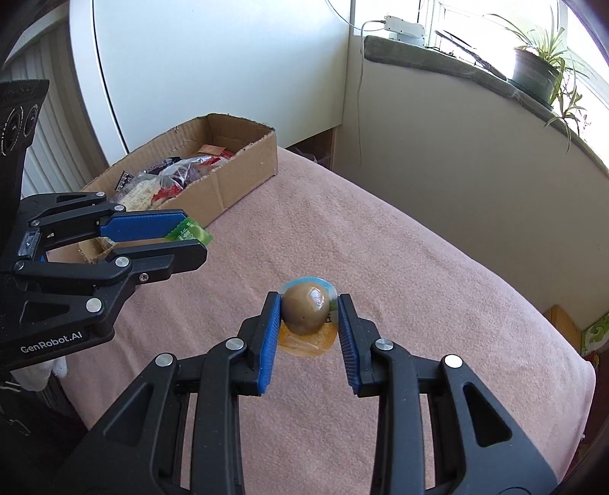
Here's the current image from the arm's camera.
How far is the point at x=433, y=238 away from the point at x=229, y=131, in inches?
Looks like 12.7 in.
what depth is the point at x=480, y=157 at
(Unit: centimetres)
I'd say 43.6 cm.
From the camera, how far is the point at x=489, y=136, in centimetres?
38.9 cm or so.
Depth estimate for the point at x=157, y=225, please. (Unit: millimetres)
Looks like 127 mm.
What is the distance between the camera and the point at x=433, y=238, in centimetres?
Depth: 23.8 cm.
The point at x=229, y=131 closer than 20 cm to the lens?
no
